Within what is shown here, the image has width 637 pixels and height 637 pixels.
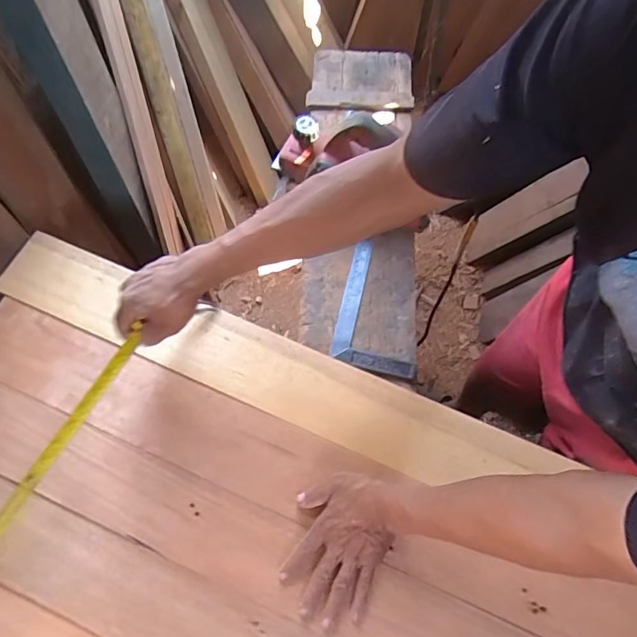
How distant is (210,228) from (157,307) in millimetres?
610

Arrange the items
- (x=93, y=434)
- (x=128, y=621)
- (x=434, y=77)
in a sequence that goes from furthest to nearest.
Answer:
(x=434, y=77) → (x=93, y=434) → (x=128, y=621)

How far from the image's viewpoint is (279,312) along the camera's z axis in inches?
46.28

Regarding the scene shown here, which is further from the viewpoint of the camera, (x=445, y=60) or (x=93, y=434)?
(x=445, y=60)

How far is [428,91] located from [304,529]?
137.1cm

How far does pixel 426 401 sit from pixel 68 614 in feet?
1.75

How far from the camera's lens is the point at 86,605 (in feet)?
1.98

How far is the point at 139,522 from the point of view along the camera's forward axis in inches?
25.04

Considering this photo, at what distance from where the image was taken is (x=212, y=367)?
0.70 metres

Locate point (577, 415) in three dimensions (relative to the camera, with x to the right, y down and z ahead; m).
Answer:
(0.380, 0.143, 0.708)

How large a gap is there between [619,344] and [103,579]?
0.69 meters

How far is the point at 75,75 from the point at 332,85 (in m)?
0.45

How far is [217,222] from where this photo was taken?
120.2 centimetres

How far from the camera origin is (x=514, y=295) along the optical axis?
4.183 ft

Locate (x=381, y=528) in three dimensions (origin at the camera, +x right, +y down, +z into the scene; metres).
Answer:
(0.077, 0.258, 0.595)

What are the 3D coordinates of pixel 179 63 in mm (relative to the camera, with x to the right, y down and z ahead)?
(-295, -543, 1029)

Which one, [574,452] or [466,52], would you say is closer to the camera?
[574,452]

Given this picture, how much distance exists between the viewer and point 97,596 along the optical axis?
0.61 metres

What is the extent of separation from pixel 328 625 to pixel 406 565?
120 mm

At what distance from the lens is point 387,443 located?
68.0cm

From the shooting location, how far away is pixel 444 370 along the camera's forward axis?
53.46 inches

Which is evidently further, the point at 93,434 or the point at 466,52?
the point at 466,52

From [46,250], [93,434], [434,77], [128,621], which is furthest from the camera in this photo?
[434,77]
